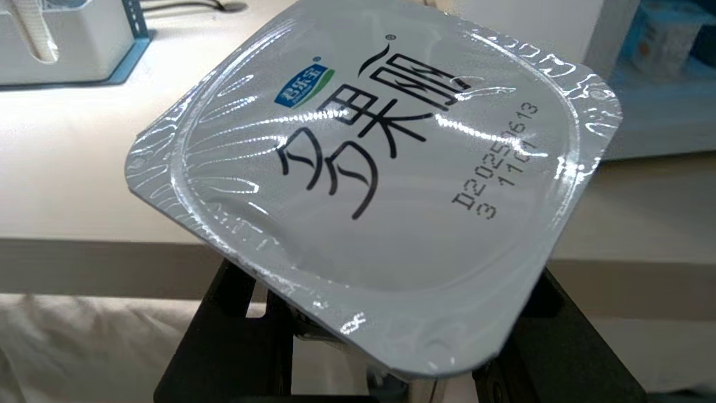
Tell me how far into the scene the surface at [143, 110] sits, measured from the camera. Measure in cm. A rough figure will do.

58

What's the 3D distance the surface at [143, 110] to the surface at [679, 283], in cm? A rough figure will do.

61

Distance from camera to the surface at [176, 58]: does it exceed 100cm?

No.

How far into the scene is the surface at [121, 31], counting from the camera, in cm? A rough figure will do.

67

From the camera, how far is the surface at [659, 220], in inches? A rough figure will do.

17

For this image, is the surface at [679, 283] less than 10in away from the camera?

No.

